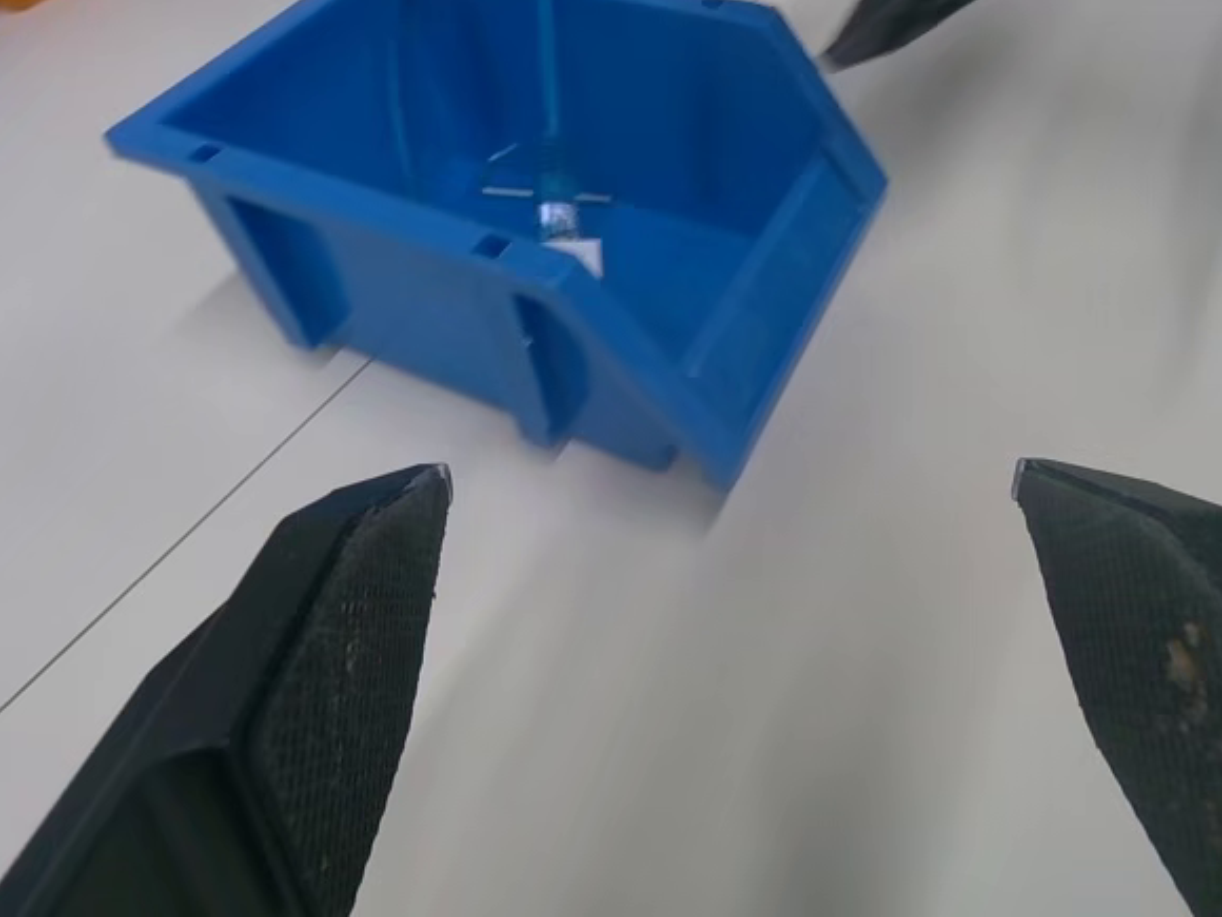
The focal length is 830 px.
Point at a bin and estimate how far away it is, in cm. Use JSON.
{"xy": [721, 367], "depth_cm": 19.9}
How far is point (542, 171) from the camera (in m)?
0.303
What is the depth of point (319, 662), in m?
0.065
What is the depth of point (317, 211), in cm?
20.1
